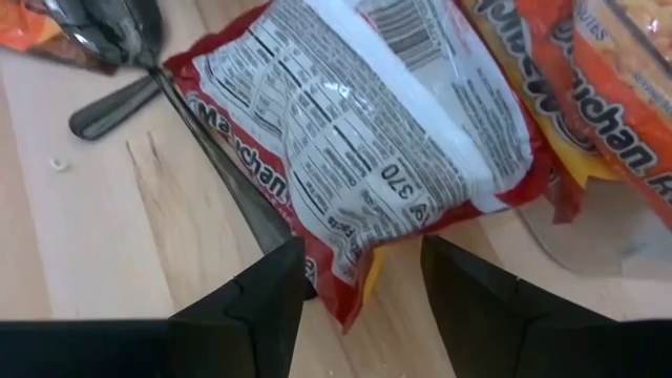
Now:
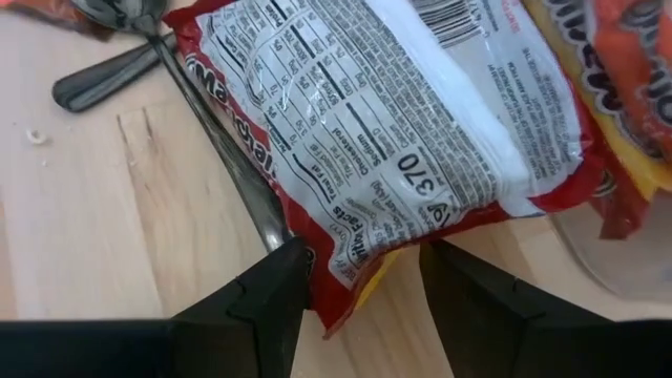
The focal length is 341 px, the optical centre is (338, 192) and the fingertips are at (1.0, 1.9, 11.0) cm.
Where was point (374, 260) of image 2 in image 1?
[367, 256]
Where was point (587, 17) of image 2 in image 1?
[523, 32]
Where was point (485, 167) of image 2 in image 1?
[455, 170]
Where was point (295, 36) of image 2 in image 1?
[283, 69]
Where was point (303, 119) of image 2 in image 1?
[298, 141]
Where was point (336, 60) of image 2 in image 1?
[320, 88]
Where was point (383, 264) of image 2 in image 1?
[375, 259]
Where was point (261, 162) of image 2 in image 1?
[266, 183]
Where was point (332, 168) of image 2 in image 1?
[322, 183]
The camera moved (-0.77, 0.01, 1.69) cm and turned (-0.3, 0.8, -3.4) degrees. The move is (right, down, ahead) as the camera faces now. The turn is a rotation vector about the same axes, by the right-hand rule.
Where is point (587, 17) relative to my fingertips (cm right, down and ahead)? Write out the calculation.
Match in image 1: (523, 32)
Lens distortion: small
Corrected for the turn = (523, 32) rotated by (0.3, -0.8, 3.4) degrees = (526, 42)
Disparity in x = 526 - 587 = -61 px
Pixels from centre = 526 - 338 = 188 px
Depth = (focal length * move right - pixels from centre * move ahead) / disparity = (341 * (-0.77) - 188 * 1.69) / (-61) = (-262.57 - 317.72) / (-61) = -580.29 / (-61) = 9.5 cm
Right of the camera ≈ 7.1 cm
Down from the camera ≈ -5.0 cm
Offset = (right, down, depth) - fingertips = (7.1, -5.0, 9.5) - (1.0, 1.9, 11.0) = (6.1, -6.9, -1.5) cm
Between the fingers? no
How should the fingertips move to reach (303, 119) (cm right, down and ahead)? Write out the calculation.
Match in image 1: (298, 141)
Lens distortion: small, but the shift is too small to rely on once the turn is undone
Depth by eye ≈ 9.5 cm
Right of the camera = (x - centre x) * depth / focal length = (303 - 338) * 9.5 / 341 = -1.0 cm
Down from the camera = (y - centre y) * depth / focal length = (119 - 192) * 9.5 / 341 = -2.0 cm
Offset = (right, down, depth) - fingertips = (-1.0, -2.0, 9.5) - (1.0, 1.9, 11.0) = (-2.0, -3.9, -1.5) cm
Between the fingers? no
